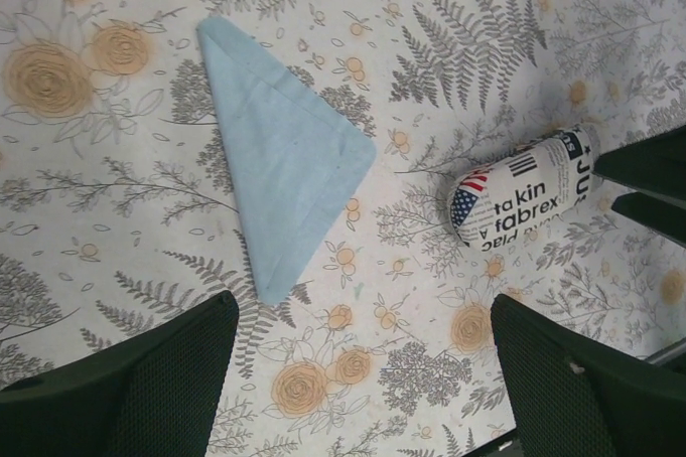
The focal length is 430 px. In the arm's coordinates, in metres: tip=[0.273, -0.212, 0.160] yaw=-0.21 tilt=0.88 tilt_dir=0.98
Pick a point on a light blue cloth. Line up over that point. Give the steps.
Light blue cloth: pixel (299, 153)
Where the gripper would land: (275, 259)
Offset right in the image ≈ 0.017 m
Offset up in the image ≈ 0.070 m
Image right, in the arm's axes = (cos(yaw), sin(yaw)) = (cos(-0.21), sin(-0.21)) = (0.978, -0.208)
Image up, in the arm's axes = (-sin(yaw), cos(yaw)) = (0.208, 0.978)
Move = offset right * image right + offset up * image up = 0.017 * (0.978, -0.208) + 0.070 * (0.208, 0.978) = (0.031, 0.065) m
Target = tip + move = (0.273, -0.212) + (0.031, 0.065) = (0.304, -0.147) m
Distance to move = sqrt(0.031^2 + 0.065^2) = 0.072 m
Lined up before the move (within 0.02 m)? 0.072 >= 0.02, so no
